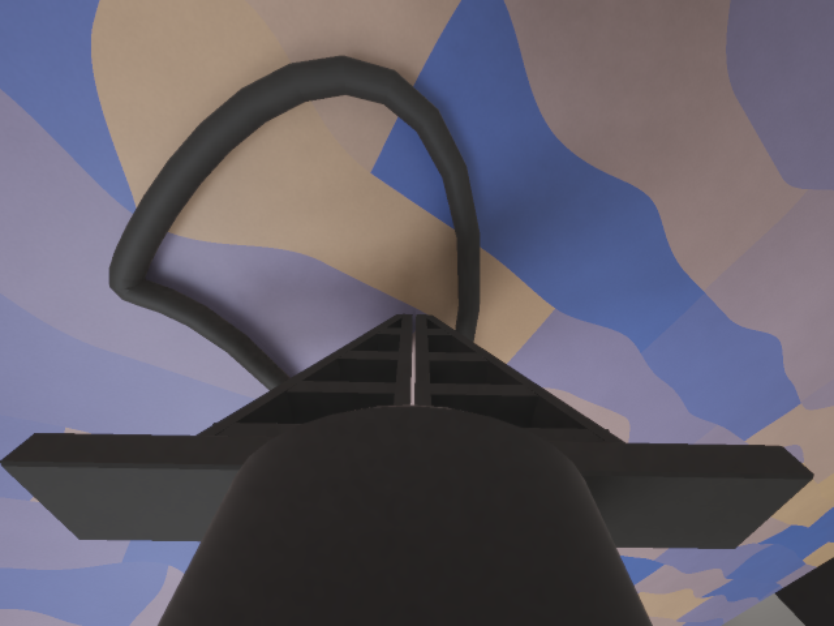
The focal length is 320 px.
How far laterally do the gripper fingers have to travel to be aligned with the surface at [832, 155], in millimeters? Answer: 135 mm right.
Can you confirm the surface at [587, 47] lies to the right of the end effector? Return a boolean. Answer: True
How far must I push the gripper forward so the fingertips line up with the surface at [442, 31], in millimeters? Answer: 8 mm.
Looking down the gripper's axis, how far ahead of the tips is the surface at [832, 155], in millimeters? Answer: 33 mm.
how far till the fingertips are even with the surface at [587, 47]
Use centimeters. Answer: 1.5 cm.
